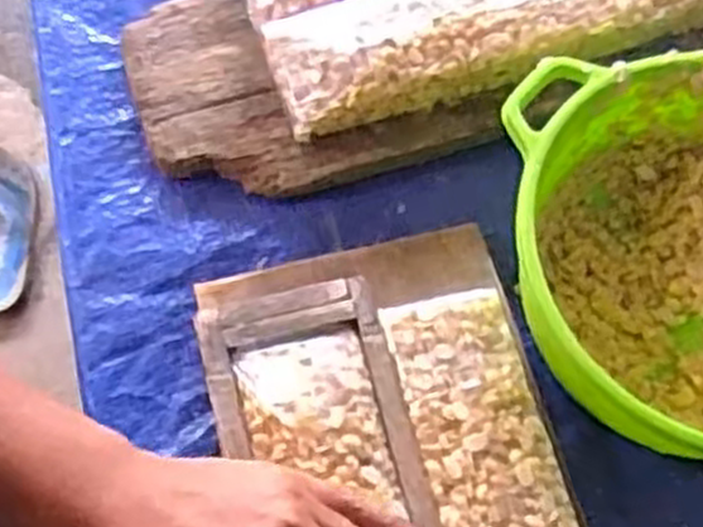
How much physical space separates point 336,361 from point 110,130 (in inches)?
8.19

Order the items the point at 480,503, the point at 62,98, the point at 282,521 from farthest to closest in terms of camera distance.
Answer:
the point at 62,98, the point at 480,503, the point at 282,521

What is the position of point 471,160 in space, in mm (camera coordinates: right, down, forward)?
(69, -59, 544)

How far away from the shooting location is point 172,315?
0.52 meters

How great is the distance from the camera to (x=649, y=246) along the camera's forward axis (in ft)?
1.75

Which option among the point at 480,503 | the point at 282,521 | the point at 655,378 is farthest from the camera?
the point at 655,378

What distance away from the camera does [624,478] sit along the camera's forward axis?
0.49 metres

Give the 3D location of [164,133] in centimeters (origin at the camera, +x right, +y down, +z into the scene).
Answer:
(-10.5, -7.4, 53.9)

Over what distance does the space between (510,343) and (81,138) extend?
0.28 metres

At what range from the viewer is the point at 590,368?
1.480 ft

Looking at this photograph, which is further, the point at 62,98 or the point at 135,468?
the point at 62,98

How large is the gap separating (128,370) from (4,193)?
1106mm

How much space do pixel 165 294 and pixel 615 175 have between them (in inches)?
10.40

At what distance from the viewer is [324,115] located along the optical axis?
0.51 m

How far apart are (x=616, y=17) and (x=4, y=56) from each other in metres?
1.34

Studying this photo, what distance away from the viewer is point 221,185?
543 mm

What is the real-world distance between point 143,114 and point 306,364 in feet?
0.61

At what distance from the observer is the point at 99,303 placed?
1.686 ft

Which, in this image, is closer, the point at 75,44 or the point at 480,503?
the point at 480,503

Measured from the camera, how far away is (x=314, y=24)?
20.74 inches

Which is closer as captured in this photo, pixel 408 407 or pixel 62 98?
pixel 408 407

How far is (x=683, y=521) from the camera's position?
0.48 meters

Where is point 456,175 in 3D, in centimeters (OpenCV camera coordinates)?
(6.1, -5.1, 54.4)
